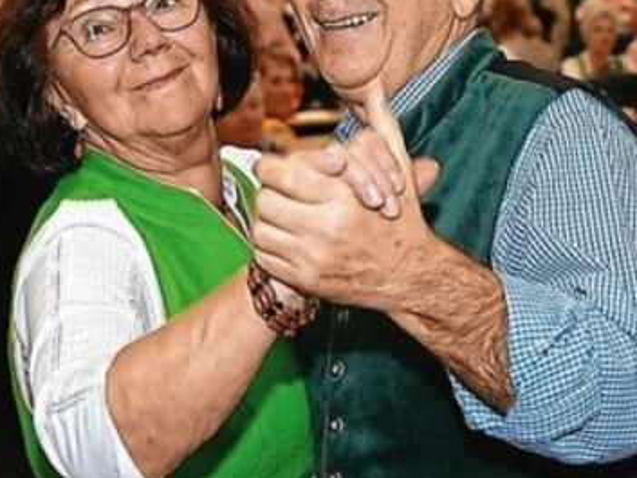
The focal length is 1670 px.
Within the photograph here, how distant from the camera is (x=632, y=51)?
833cm

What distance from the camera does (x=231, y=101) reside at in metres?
1.81

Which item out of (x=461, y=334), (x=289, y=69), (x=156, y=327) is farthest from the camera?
(x=289, y=69)

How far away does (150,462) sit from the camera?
1.19 metres

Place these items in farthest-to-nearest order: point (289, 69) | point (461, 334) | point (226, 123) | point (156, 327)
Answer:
point (289, 69), point (226, 123), point (156, 327), point (461, 334)

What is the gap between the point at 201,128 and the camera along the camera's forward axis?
159cm

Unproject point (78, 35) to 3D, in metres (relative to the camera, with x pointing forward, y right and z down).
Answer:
(1.51, -0.22, -0.18)

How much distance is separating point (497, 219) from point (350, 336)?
0.63 feet

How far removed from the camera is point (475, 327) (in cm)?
117

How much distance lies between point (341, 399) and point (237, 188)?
1.04 feet

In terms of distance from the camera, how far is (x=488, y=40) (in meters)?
1.55

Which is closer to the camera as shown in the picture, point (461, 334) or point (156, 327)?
point (461, 334)

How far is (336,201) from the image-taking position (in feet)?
3.47

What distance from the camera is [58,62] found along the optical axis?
153 cm

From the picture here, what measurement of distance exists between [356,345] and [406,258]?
39 cm

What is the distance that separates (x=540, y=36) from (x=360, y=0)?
6986 millimetres

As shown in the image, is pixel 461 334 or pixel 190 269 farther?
pixel 190 269

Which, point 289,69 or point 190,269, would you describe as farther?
point 289,69

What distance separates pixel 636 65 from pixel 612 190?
278 inches

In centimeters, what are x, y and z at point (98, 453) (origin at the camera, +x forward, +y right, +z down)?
(120, -16, 15)

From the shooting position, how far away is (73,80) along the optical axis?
1530mm

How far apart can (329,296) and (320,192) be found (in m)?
0.08

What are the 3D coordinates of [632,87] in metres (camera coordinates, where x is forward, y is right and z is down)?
(6.90, 1.31, -0.63)
